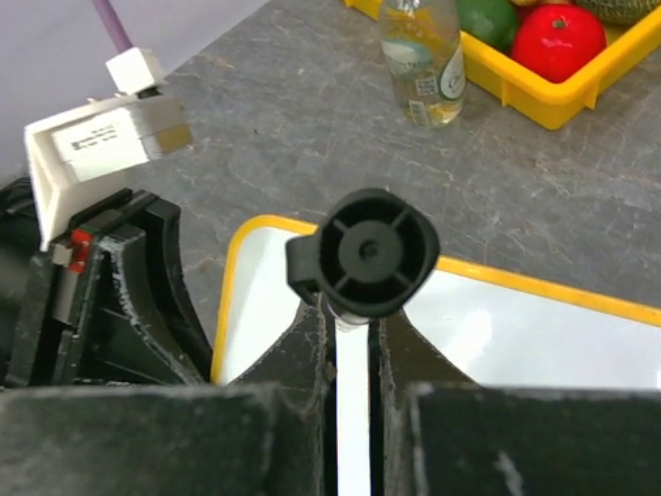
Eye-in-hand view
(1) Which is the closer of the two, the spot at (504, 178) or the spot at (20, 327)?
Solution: The spot at (20, 327)
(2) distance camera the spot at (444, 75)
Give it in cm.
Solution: Approx. 41.6 cm
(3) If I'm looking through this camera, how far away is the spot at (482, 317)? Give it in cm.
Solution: Approx. 19.8 cm
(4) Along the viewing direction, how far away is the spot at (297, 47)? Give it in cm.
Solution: Approx. 59.5 cm
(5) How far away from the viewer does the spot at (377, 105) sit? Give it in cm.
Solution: Approx. 51.2 cm
